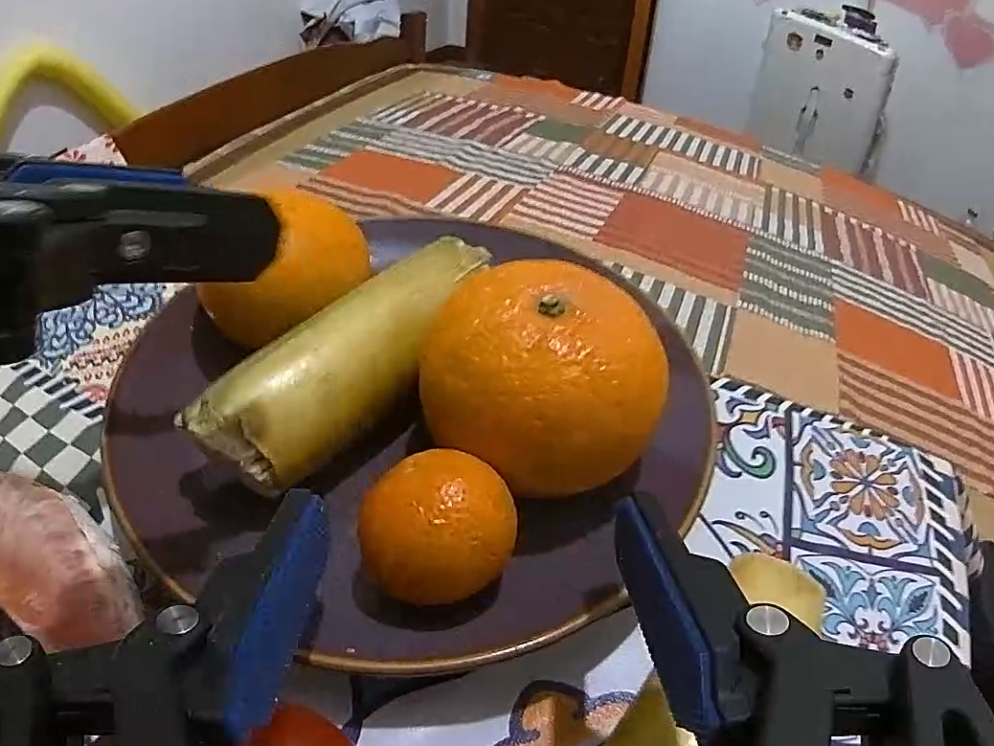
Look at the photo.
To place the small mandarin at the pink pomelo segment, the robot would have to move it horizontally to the left in the image.
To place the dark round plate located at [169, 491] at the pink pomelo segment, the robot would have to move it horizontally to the left in the image.
